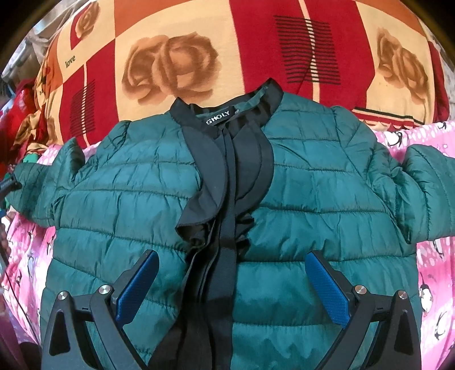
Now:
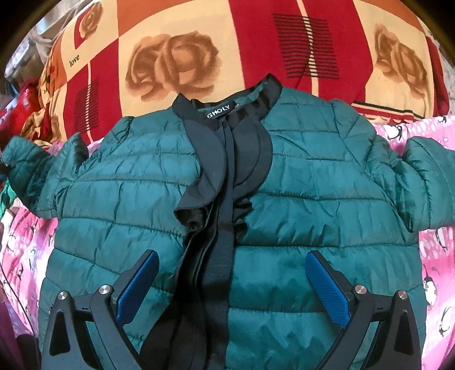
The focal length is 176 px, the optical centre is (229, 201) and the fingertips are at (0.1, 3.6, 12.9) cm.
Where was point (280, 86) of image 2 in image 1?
[281, 92]
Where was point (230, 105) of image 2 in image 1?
[230, 111]
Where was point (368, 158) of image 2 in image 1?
[369, 168]
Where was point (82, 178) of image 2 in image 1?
[79, 187]
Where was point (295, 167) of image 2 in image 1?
[297, 179]
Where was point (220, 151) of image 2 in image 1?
[220, 161]
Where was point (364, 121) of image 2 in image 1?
[365, 128]
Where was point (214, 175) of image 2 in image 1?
[215, 188]
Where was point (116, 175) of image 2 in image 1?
[114, 185]
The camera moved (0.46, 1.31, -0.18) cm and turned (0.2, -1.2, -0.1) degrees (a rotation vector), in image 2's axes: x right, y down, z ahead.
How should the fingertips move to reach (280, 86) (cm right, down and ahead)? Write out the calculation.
In image 1: (281, 92)
Lens distortion: too large to triangulate
Depth ≈ 21.6 cm
Right of the camera ≈ 7.7 cm
Down from the camera ≈ -17.4 cm
From the fingertips = (right, down, depth) - fingertips = (7.7, -17.4, 21.6) - (0.1, 3.6, 12.9) = (7.6, -21.0, 8.7) cm
Is that point where the fingertips would close? no
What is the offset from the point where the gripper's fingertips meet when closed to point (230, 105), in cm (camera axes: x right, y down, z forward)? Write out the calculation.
In image 1: (230, 111)
Lens distortion: too large to triangulate
Depth ≈ 23.2 cm
Right of the camera ≈ 0.2 cm
Down from the camera ≈ -14.3 cm
From the fingertips = (right, down, depth) - fingertips = (0.2, -14.3, 23.2) - (0.1, 3.6, 12.9) = (0.1, -17.9, 10.3) cm
Is that point where the fingertips would close? no
